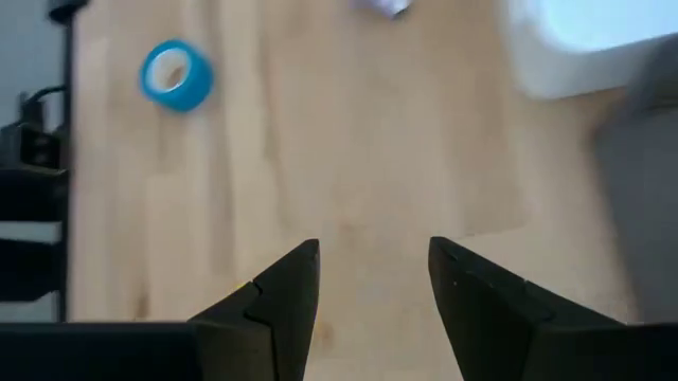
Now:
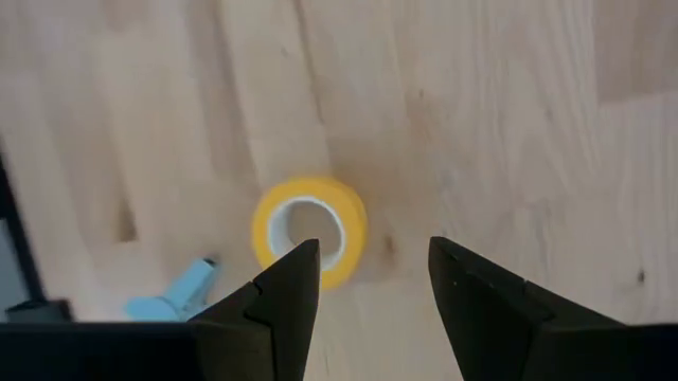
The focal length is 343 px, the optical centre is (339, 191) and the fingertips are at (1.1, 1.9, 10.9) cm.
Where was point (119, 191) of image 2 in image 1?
[141, 279]
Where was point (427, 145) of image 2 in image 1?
[355, 257]
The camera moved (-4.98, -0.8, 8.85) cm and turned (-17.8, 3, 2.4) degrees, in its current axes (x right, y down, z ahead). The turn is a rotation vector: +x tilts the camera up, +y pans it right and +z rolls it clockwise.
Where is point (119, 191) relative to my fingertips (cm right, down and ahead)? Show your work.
Match in image 1: (141, 279)
Lens distortion: small, but there's too little parallax to triangulate reliably
Depth by eye ≈ 22.9 cm
Right of the camera ≈ -14.9 cm
Down from the camera ≈ 0.0 cm
From the fingertips = (right, down, depth) - fingertips = (-14.9, 0.0, 22.9) - (1.1, 1.9, 10.9) = (-16.0, -1.9, 12.0) cm
If I closed now, would that point be between the fingertips? no
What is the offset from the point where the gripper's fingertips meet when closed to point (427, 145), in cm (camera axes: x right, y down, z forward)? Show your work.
Match in image 1: (355, 257)
Lens distortion: small
Corrected for the turn = (355, 257) rotated by (17.8, -3, -2.4) degrees = (337, 149)
Disparity in x = 337 - 427 = -90 px
Pixels from centre = 337 - 339 = -2 px
Depth = (focal length · move right - pixels from centre · move ahead) / disparity = (343 · (-4.98) - (-2) · 8.85) / (-90) = (-1708.14 - (-17.7)) / (-90) = -1690.44 / (-90) = 18.8 cm
Right of the camera = (x - centre x) · depth / focal length = (427 - 339) · 18.8 / 343 = 4.8 cm
Down from the camera = (y - centre y) · depth / focal length = (145 - 191) · 18.8 / 343 = -2.5 cm
From the fingertips = (right, down, depth) - fingertips = (4.8, -2.5, 18.8) - (1.1, 1.9, 10.9) = (3.7, -4.4, 7.9) cm
If I closed now, would that point be between the fingertips? no
